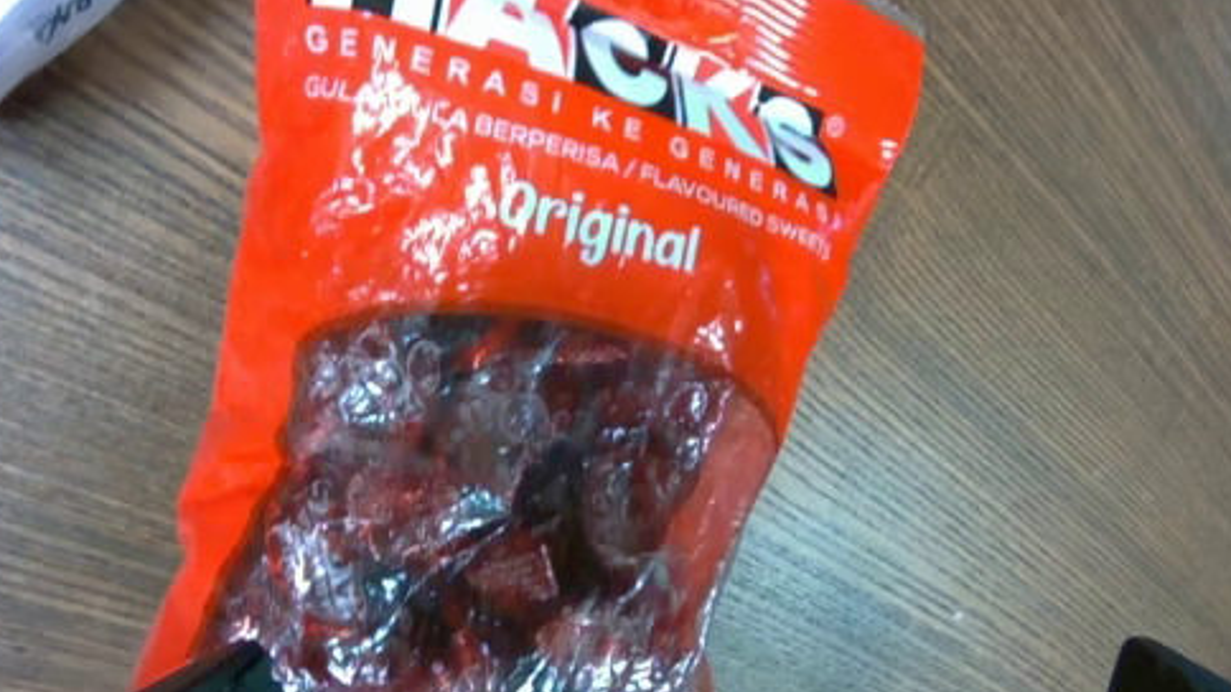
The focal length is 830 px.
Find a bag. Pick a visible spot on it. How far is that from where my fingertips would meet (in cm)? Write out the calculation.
Where the fingertips would meet: pixel (687, 685), depth ≈ 9.5 cm
Bag: pixel (583, 115), depth ≈ 11.4 cm
Ahead = object depth - fingertip depth = 11.4 - 9.5 = 1.9 cm
Right of the fingertips ≈ -1.4 cm
Down from the fingertips ≈ -7.2 cm
Total distance = √(ahead² + right² + down²) = √(1.9² + (-1.4)² + (-7.2)²) = 7.6 cm
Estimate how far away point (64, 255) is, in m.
0.118
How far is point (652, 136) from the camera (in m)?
0.119
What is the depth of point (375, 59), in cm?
10.2
